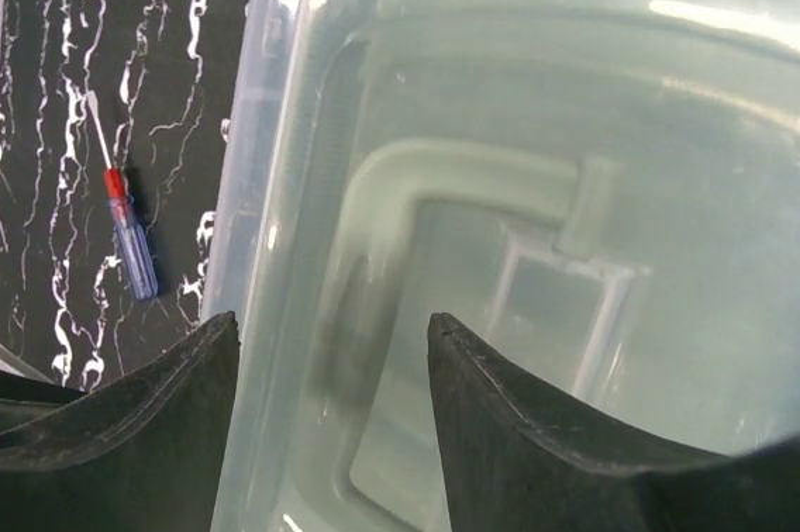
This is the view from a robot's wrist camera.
(1) lateral offset of the red-and-blue screwdriver near (128, 231) from the gripper fingers, in centimeters?
Solution: left 15.0 cm
(2) Along the gripper's pointing direction, how far is the fingertip plane from the red-and-blue screwdriver near (128, 231), in centimeters?
Solution: 23.0 cm
